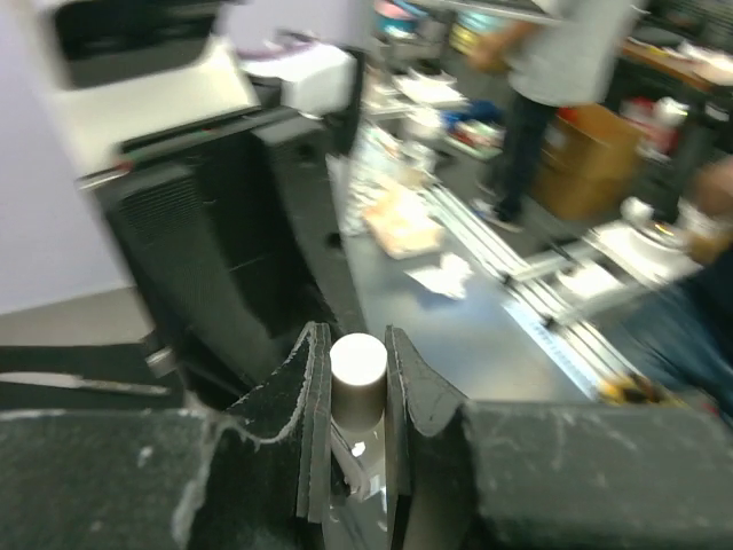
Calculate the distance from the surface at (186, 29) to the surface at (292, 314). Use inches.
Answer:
4.4in.
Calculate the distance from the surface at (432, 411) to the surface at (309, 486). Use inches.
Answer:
0.9in.
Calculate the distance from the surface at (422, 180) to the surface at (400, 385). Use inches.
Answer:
36.1in.
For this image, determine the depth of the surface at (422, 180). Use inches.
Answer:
38.2in.
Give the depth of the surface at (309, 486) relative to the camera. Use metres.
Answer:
0.065m.
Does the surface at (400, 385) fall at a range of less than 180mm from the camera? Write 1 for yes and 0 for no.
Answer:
1
